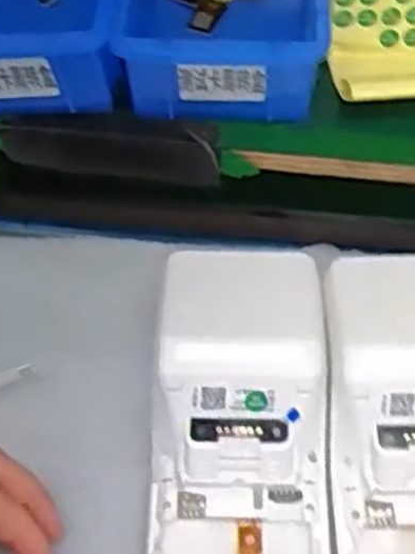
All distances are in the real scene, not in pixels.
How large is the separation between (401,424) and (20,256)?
0.233m

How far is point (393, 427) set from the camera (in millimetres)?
385

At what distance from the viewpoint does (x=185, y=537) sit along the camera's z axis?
0.394 meters

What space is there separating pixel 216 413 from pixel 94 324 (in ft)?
0.325

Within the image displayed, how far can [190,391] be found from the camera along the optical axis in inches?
15.27

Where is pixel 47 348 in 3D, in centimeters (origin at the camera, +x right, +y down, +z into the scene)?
(-8.4, 3.6, 45.7)

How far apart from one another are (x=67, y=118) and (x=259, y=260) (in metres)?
0.116

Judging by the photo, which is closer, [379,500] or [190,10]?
[379,500]

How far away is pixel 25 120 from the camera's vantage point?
403mm

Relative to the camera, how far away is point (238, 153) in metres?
0.393

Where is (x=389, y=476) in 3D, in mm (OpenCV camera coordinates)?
(80, 86, 385)

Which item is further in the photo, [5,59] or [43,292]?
[43,292]

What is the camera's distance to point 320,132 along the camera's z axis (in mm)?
401

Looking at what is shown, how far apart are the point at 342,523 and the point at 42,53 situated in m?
0.248

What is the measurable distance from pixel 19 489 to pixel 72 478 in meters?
0.041

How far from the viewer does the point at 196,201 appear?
20.14 inches

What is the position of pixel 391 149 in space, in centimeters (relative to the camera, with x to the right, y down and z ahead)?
(8.9, -6.1, 40.0)

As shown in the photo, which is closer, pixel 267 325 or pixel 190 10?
pixel 267 325

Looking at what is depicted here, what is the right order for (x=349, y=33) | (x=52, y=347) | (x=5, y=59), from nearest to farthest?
1. (x=5, y=59)
2. (x=349, y=33)
3. (x=52, y=347)

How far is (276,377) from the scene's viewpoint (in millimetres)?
385

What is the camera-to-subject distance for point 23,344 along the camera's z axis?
0.458 meters

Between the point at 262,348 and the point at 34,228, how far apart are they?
18.3cm

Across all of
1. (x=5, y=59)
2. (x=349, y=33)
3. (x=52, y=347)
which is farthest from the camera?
(x=52, y=347)
